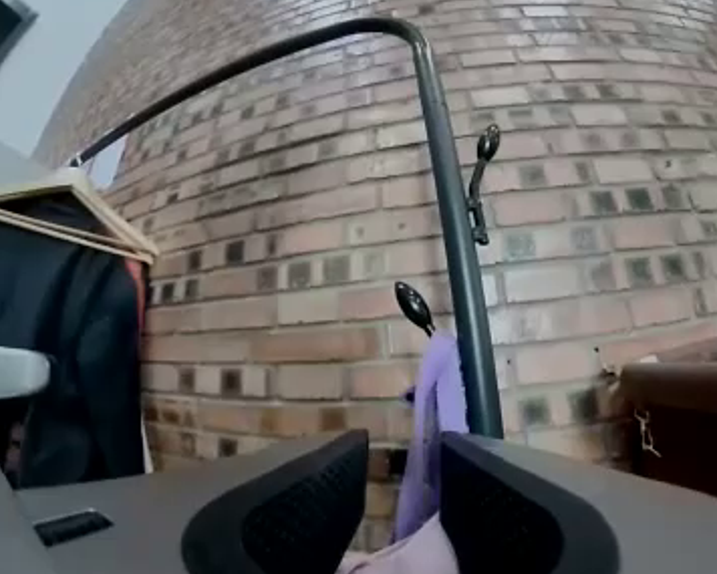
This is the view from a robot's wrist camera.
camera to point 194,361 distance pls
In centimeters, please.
Its depth is about 57.8 cm.

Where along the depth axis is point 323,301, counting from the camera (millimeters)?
Maybe 514 mm.

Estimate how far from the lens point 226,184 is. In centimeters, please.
About 65.5 cm.

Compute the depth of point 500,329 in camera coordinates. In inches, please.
Around 16.3 in.

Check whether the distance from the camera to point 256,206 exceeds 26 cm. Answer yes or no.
Yes

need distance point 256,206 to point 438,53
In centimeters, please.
~52.5 cm

